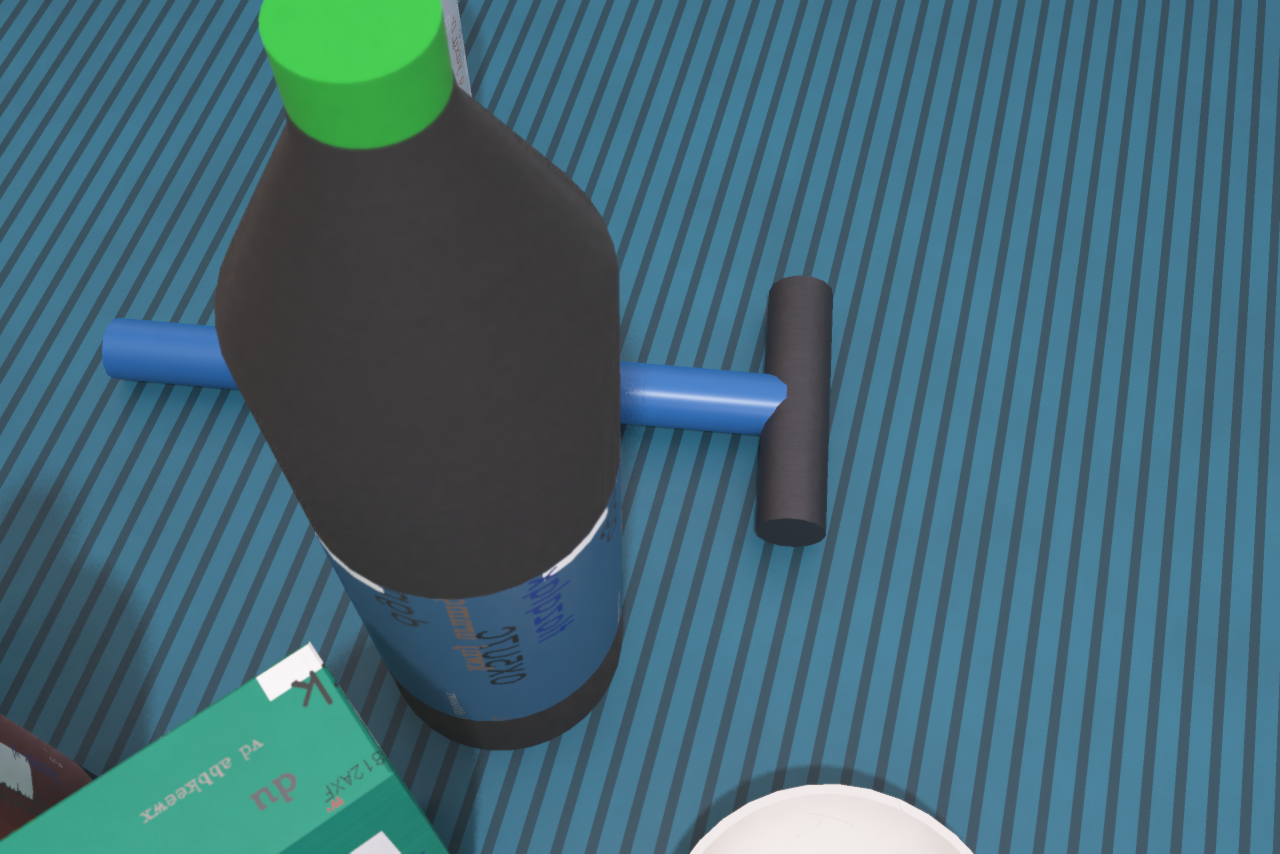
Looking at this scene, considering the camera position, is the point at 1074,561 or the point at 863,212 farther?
the point at 863,212

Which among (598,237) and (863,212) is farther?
(863,212)

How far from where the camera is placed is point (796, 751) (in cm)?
46.8

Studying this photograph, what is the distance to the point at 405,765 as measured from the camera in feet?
1.523

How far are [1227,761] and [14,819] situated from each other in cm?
39.9

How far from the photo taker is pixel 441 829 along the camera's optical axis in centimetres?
45.4

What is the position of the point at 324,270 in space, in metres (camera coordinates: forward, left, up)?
(0.239, 0.058, 0.029)

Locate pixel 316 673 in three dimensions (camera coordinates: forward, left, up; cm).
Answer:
(30.2, 7.6, -5.8)

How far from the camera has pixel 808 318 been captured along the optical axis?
1.719ft

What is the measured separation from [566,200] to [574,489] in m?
0.073

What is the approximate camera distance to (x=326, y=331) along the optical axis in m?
0.247

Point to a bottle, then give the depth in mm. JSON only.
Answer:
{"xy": [435, 371], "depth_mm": 251}

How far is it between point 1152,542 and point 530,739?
9.98 inches

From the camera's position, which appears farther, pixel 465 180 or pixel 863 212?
pixel 863 212

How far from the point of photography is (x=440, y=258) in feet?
0.783

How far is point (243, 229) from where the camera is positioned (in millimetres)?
261

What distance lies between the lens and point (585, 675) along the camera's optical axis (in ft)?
1.419

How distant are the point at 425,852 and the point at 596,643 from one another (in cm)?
8.7
